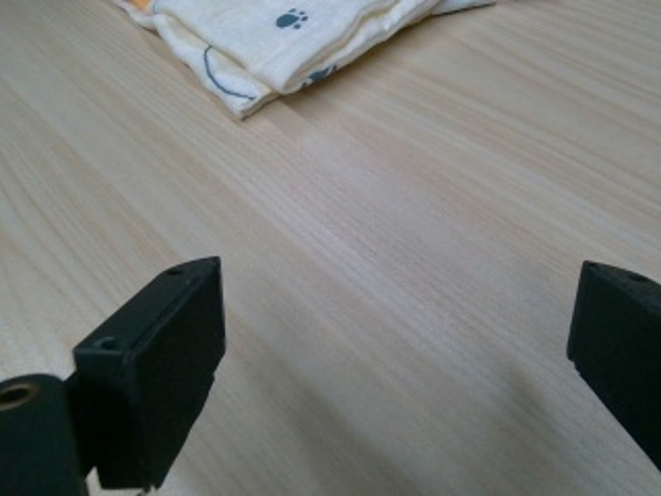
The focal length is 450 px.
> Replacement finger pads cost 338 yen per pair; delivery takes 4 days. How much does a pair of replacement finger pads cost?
A pair of replacement finger pads costs 338 yen.
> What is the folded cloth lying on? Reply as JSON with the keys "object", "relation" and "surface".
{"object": "folded cloth", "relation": "on", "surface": "wood-grain tabletop"}
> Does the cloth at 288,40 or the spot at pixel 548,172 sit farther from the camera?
cloth at 288,40
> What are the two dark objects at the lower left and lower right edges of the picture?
Gripper fingers
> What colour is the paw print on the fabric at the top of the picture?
Dark blue-grey
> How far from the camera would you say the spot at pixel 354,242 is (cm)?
14.0
